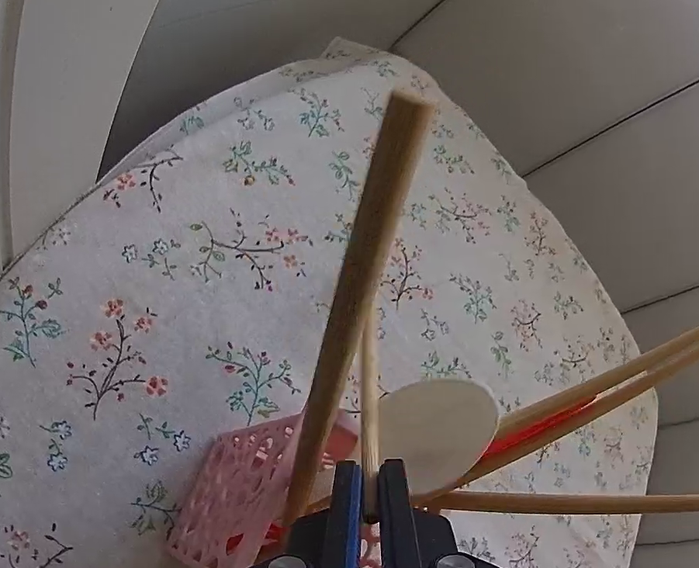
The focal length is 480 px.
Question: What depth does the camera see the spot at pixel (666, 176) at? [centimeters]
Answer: 78.0 centimeters.

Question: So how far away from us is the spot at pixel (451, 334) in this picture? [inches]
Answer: 14.4 inches.

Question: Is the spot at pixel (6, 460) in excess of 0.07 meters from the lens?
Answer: Yes.

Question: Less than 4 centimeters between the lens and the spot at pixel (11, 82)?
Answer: No.

